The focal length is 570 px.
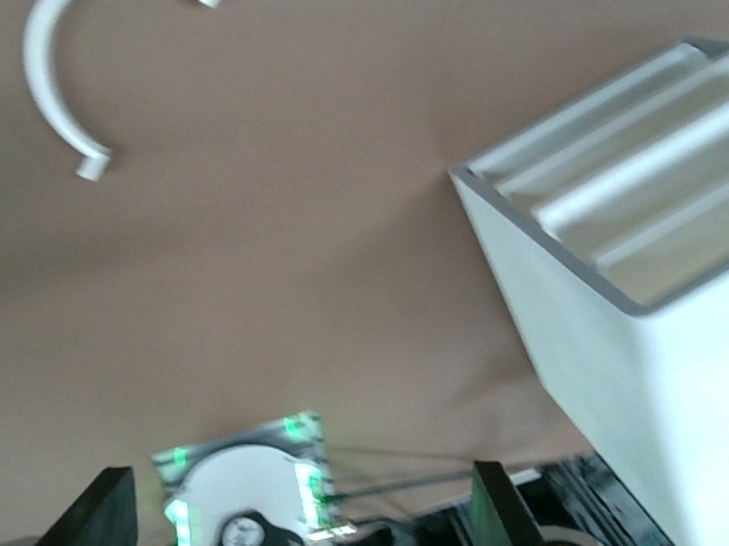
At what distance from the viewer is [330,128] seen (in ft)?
1.71

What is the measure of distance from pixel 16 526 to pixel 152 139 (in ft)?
1.61

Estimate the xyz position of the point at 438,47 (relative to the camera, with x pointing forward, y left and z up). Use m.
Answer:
(0.513, -0.066, 0.204)

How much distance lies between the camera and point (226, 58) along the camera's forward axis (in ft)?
1.52

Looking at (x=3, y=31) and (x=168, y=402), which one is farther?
(x=168, y=402)

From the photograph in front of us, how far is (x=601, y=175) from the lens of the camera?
0.45 m

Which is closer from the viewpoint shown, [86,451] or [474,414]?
[86,451]

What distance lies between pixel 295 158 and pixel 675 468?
40.2cm

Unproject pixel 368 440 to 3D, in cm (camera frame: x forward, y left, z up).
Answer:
(73.8, -0.5, -21.5)

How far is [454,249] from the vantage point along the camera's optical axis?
0.63 meters

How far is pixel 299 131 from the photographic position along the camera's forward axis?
514 millimetres

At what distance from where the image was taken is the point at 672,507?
48.9 centimetres

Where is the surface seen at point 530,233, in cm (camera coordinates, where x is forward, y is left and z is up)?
(44.7, -12.9, 3.1)

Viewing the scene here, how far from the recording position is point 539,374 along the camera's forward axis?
73.9 cm

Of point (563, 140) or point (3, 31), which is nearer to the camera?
point (3, 31)

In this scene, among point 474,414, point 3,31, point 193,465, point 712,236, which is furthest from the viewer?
point 474,414

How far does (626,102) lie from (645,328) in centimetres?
30.6

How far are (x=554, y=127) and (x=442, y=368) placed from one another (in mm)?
315

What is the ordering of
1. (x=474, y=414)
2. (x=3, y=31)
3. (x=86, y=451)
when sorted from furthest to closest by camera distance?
1. (x=474, y=414)
2. (x=86, y=451)
3. (x=3, y=31)

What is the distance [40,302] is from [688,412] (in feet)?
1.78

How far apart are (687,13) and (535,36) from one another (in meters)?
0.17

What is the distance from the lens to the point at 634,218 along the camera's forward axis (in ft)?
1.46

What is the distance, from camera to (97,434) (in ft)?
2.01
